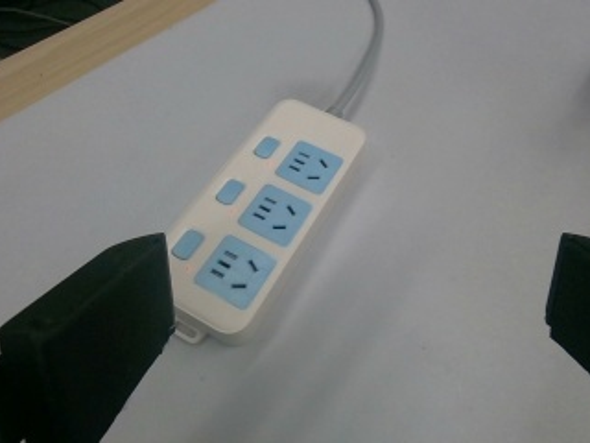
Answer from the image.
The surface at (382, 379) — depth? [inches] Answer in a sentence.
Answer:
Measured from the camera, the surface at (382, 379) is 8.8 in away.
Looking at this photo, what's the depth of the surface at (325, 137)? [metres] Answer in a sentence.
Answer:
In this image, the depth of the surface at (325, 137) is roughly 0.274 m.
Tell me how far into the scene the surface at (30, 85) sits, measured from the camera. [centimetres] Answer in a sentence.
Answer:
The distance from the camera to the surface at (30, 85) is 35.4 cm.
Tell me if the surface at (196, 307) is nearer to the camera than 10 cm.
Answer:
No.
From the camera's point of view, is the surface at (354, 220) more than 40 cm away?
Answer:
No.
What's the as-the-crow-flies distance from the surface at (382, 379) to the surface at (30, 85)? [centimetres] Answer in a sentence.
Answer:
The distance from the surface at (382, 379) to the surface at (30, 85) is 36.6 cm.
